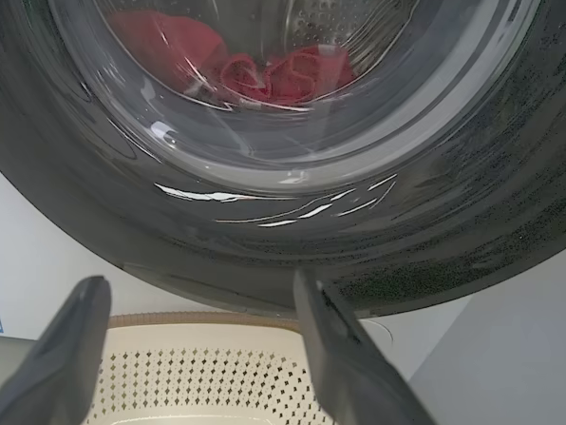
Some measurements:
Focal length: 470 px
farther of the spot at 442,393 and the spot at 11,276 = spot at 442,393
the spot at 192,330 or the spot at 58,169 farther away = spot at 192,330
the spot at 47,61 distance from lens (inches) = 12
